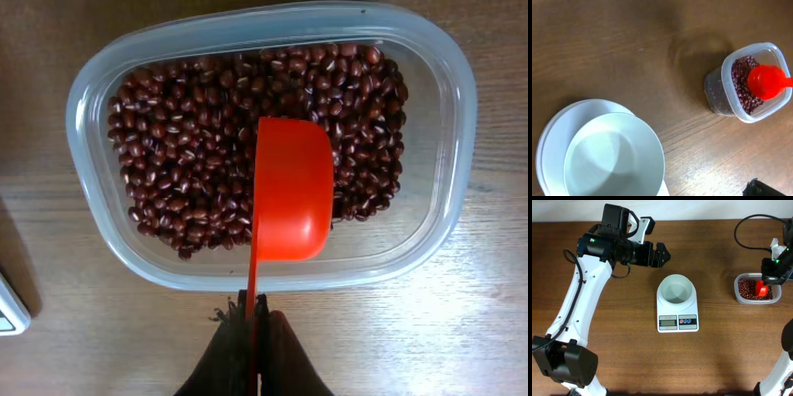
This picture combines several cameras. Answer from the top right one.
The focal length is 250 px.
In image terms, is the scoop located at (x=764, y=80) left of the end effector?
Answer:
Nope.
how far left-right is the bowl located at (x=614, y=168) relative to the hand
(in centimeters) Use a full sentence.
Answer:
To be in line with the bowl located at (x=614, y=168), the fingertips should slide 2.1cm left.
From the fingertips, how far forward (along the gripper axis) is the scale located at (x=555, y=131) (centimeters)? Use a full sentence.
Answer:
The remaining forward travel before the fingers are even with the scale located at (x=555, y=131) is 17.9cm.
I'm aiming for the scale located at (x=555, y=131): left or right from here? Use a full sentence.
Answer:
In this image, the scale located at (x=555, y=131) sits on the gripper's left.
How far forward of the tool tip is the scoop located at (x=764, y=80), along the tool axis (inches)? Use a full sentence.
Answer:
The fingertips would come level with the scoop located at (x=764, y=80) after a forward move of 12.7in.
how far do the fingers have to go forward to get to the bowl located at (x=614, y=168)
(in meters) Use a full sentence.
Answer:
The approach-axis offset between the TCP and the bowl located at (x=614, y=168) is 0.179m.
